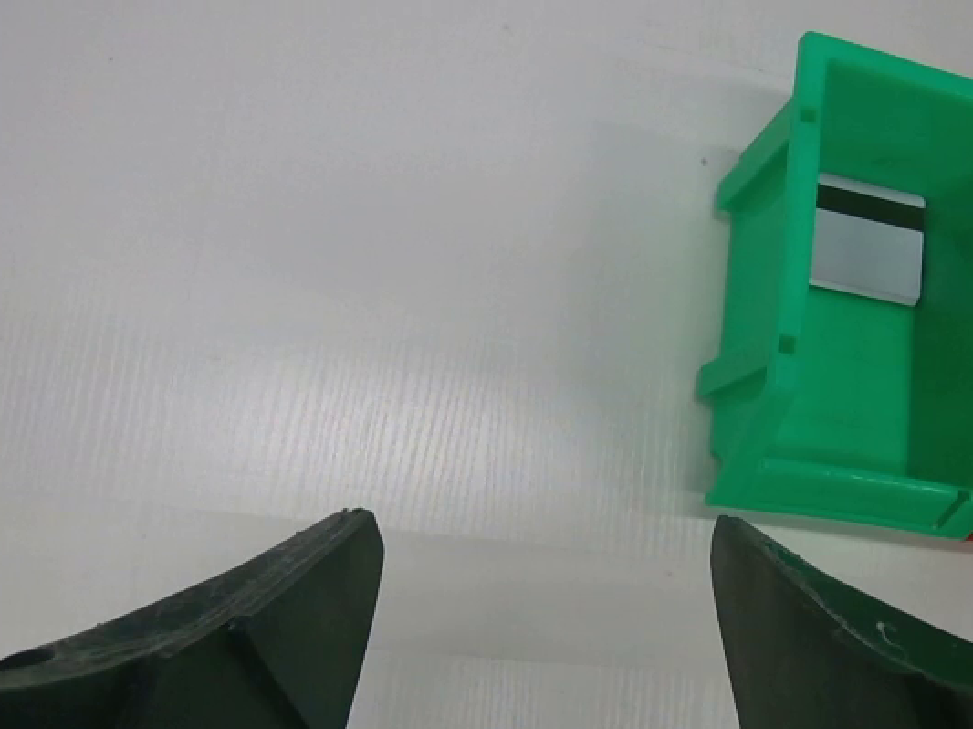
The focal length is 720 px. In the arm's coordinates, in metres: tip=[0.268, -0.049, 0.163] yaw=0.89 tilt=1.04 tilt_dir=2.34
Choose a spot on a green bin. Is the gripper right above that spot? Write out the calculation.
Green bin: pixel (868, 410)
Spot straight below the gripper: (483, 534)
Error right in the image ≈ 0.180 m
Error up in the image ≈ 0.059 m
Image right, in the arm's axes = (cos(yaw), sin(yaw)) = (cos(0.89), sin(0.89)) = (0.629, 0.777)
Image up, in the arm's axes = (-sin(yaw), cos(yaw)) = (-0.777, 0.629)
Move = error right × image right + error up × image up = 0.180 × (0.629, 0.777) + 0.059 × (-0.777, 0.629) = (0.067, 0.177) m
New position = tip + move = (0.268, -0.049) + (0.067, 0.177) = (0.335, 0.128) m
Length of the move = √(0.067² + 0.177²) = 0.189 m
Lined up (within 0.02 m)? 0.189 ≥ 0.02, so no
